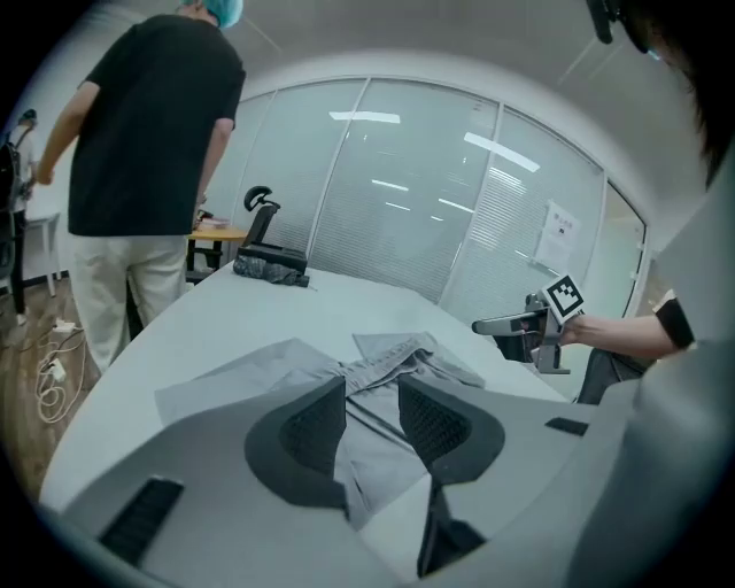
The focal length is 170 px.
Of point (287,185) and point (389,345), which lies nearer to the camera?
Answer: Point (389,345)
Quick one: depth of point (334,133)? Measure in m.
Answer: 1.076 m
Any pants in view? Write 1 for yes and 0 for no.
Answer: 1
